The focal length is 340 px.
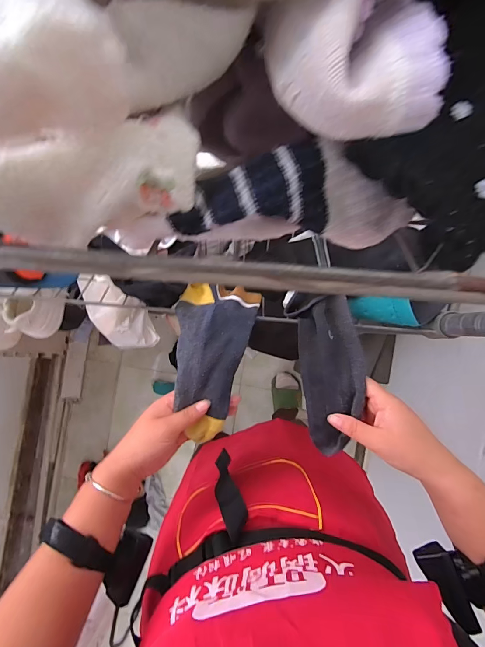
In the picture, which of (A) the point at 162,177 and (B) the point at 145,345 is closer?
(A) the point at 162,177

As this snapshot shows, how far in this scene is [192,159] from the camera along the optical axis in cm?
10.4

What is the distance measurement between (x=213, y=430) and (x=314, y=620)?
0.746ft

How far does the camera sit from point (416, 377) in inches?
39.77

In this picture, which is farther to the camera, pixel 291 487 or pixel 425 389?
pixel 425 389

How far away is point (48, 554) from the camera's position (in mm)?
325

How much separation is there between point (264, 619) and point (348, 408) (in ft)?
0.762

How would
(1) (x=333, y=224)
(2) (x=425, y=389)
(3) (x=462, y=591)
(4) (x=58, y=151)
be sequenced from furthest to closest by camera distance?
(2) (x=425, y=389), (3) (x=462, y=591), (1) (x=333, y=224), (4) (x=58, y=151)

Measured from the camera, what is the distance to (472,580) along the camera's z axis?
32.2 centimetres

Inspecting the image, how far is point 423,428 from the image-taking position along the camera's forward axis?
0.360 metres

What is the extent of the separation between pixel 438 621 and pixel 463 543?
16.5 cm

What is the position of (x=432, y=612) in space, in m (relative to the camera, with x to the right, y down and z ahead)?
(0.122, 0.186, 0.218)

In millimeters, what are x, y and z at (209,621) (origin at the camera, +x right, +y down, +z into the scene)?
(-23, 206, 224)

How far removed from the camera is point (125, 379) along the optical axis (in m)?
1.268

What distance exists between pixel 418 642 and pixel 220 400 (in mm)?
271

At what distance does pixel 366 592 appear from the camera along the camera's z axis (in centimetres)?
23.4

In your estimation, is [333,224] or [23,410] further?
[23,410]

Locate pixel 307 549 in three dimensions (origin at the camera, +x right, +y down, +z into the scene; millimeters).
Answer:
(65, 228, 337)

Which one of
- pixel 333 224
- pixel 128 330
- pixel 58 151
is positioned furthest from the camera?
pixel 128 330

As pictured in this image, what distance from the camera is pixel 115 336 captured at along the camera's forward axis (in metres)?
0.666

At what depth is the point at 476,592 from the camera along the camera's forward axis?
0.319 meters

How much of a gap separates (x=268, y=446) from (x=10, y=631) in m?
0.448

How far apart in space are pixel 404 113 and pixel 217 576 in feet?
1.264
